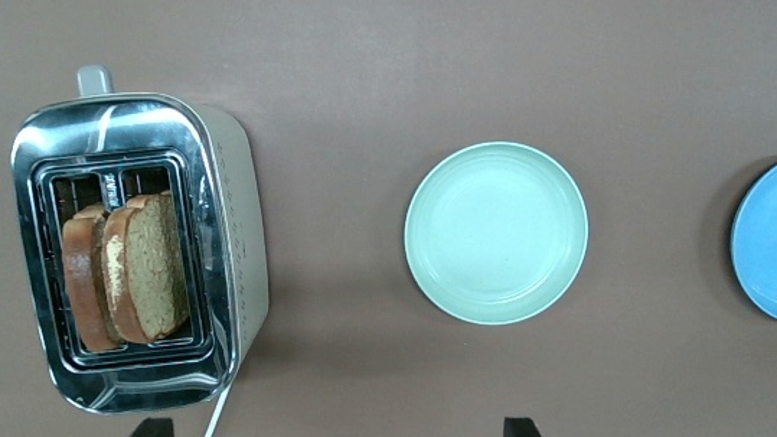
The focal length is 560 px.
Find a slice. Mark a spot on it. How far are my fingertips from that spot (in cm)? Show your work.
Where the fingertips would meet: at (341, 429), depth ≈ 16.4 cm
Slice: at (81, 234), depth ≈ 38.7 cm
Ahead = object depth − fingertip depth = 38.7 − 16.4 = 22.3 cm
Right of the fingertips ≈ -19.5 cm
Down from the fingertips ≈ -5.1 cm
Distance = √(ahead² + right² + down²) = √(22.3² + (-19.5)² + (-5.1)²) = 30.1 cm
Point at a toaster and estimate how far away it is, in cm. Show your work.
Location: (107, 147)
Opposite edges: (121, 95), (169, 407)
Size in the image = √((169 − 121)² + (407 − 95)²) = 316 px
Physical size ≈ 24.4 cm
Depth = focal length × physical size ÷ size in the image = 560 × 24.4 ÷ 316 = 43.2 cm
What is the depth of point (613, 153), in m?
0.61
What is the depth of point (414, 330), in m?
0.63
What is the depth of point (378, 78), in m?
0.59
